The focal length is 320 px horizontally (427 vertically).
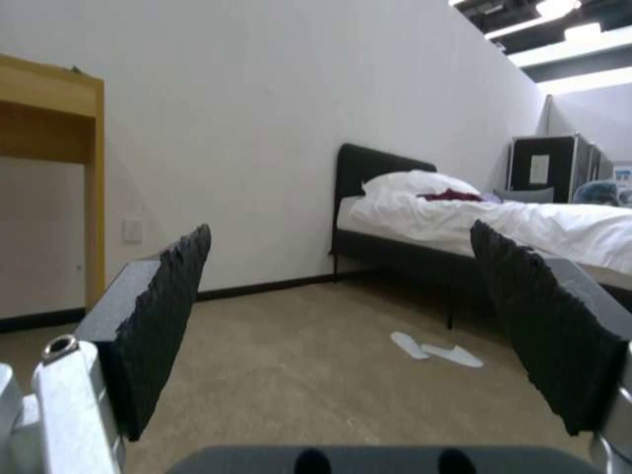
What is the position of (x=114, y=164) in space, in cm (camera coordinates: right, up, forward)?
(-97.6, 26.7, 154.7)

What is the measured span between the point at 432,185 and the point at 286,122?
1.108m

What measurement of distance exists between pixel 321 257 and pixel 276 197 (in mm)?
538

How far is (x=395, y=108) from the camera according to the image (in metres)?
2.790

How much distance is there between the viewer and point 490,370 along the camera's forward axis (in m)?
1.394

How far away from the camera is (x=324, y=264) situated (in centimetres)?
249.3

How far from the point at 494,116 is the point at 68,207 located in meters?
4.287

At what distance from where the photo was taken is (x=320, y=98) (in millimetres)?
2265

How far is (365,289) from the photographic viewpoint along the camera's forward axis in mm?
2423

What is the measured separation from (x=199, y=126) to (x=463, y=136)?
2.892 meters

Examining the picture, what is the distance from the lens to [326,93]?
229.1cm

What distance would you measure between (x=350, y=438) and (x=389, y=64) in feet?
7.723

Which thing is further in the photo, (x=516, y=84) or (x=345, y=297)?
(x=516, y=84)

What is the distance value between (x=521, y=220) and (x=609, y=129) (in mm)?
4414

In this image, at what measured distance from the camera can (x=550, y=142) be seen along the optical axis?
399.1cm

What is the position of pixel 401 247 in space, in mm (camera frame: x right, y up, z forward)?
(533, -44, 2046)

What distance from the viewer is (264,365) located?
1.292m

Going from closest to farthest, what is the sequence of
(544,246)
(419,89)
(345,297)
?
1. (544,246)
2. (345,297)
3. (419,89)

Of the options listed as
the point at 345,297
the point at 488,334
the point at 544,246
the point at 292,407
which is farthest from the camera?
the point at 345,297

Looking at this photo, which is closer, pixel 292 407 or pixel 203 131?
pixel 292 407

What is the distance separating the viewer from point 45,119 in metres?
1.185

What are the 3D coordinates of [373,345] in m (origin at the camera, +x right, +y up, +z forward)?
(0.270, -0.388, 1.544)

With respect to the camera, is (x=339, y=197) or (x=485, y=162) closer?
(x=339, y=197)
